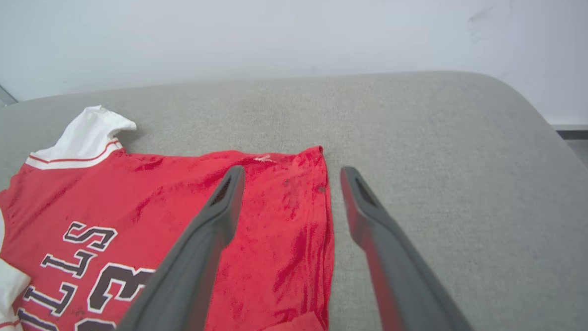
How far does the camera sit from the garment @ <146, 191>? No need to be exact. Approximately 11 in
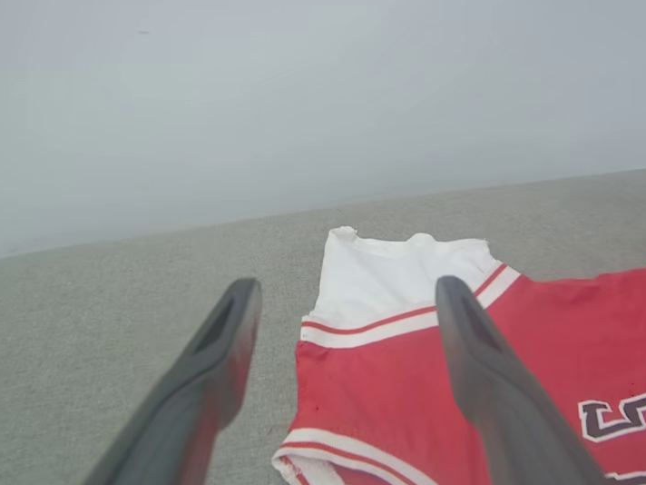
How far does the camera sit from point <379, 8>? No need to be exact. Approximately 22 in
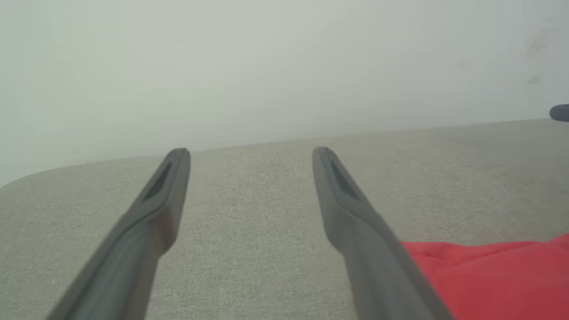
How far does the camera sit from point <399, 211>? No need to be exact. Approximately 14 in
